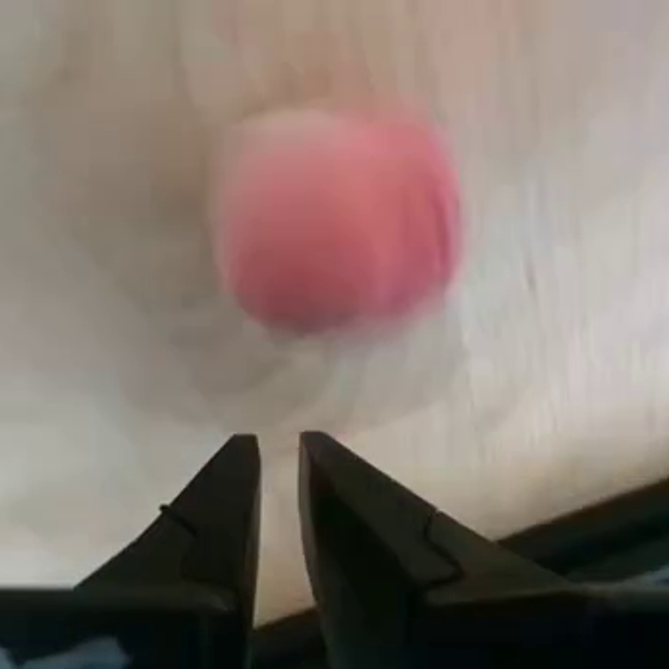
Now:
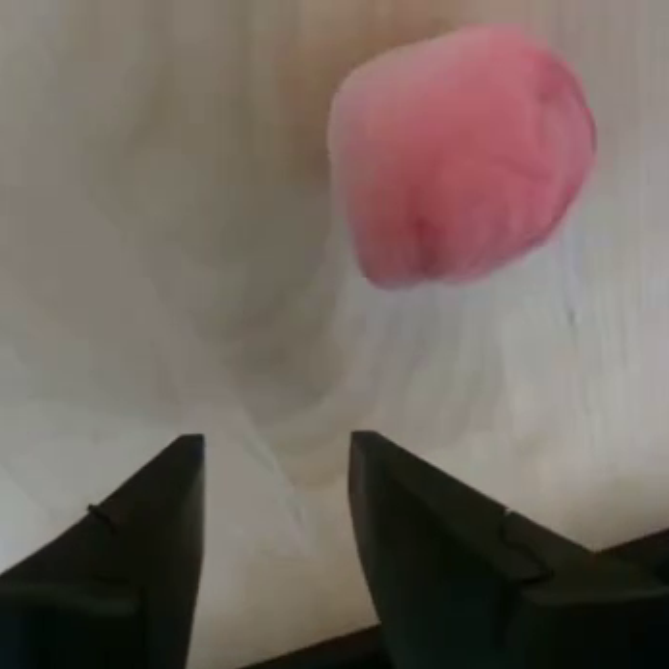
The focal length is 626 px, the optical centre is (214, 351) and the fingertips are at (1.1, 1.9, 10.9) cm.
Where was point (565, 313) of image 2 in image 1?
[526, 278]
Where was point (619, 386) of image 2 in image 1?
[579, 352]
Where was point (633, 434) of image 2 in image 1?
[592, 400]
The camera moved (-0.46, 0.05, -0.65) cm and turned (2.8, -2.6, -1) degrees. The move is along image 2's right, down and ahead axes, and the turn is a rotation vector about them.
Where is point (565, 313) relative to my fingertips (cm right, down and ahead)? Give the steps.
Match in image 1: (526, 278)
Lens distortion: small
Without the rotation = (526, 278) rotated by (-2.8, 2.6, 1) degrees = (562, 313)
Parallax in x = 562 − 565 = -3 px, too small to triangulate
Depth by eye ≈ 12.2 cm
Right of the camera = (x − centre x) × depth ÷ focal length = (565 − 214) × 12.2 ÷ 626 = 6.8 cm
Down from the camera = (y − centre y) × depth ÷ focal length = (313 − 351) × 12.2 ÷ 626 = -0.7 cm
From the fingertips = (right, down, depth) − fingertips = (6.8, -0.7, 12.2) − (1.1, 1.9, 10.9) = (5.7, -2.6, 1.3) cm
Between the fingers? no
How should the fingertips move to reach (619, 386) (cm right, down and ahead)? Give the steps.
Match in image 1: (579, 352)
Lens distortion: small
Without the rotation = (579, 352) rotated by (-2.8, 2.6, 1) degrees = (618, 390)
Parallax in y = 390 − 386 = 4 px, too small to triangulate
Depth by eye ≈ 13.9 cm
Right of the camera = (x − centre x) × depth ÷ focal length = (619 − 214) × 13.9 ÷ 626 = 9.0 cm
Down from the camera = (y − centre y) × depth ÷ focal length = (386 − 351) × 13.9 ÷ 626 = 0.8 cm
From the fingertips = (right, down, depth) − fingertips = (9.0, 0.8, 13.9) − (1.1, 1.9, 10.9) = (7.9, -1.1, 3.0) cm
Between the fingers? no
